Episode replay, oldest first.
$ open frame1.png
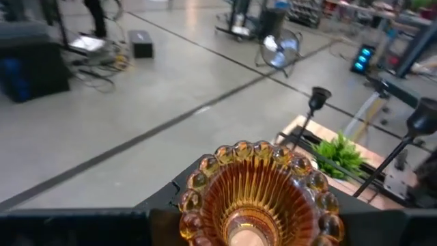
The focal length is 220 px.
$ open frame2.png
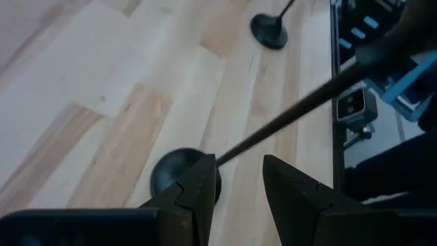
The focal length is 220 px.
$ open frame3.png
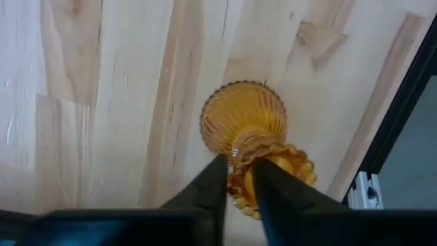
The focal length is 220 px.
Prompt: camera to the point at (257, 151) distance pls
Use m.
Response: 0.10

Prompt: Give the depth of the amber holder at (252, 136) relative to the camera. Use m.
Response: 0.12

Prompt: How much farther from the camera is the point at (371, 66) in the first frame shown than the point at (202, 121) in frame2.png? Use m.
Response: 3.18

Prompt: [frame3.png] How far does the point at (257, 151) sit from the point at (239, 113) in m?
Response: 0.04

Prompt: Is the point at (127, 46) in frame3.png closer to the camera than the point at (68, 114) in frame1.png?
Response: yes

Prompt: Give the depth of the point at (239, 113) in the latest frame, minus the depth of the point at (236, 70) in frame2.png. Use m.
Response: -0.15

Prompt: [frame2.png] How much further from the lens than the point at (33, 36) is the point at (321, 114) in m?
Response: 0.12

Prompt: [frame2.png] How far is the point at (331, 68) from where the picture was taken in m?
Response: 0.39

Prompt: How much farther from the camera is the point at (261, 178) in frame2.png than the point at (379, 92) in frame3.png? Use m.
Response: 0.07

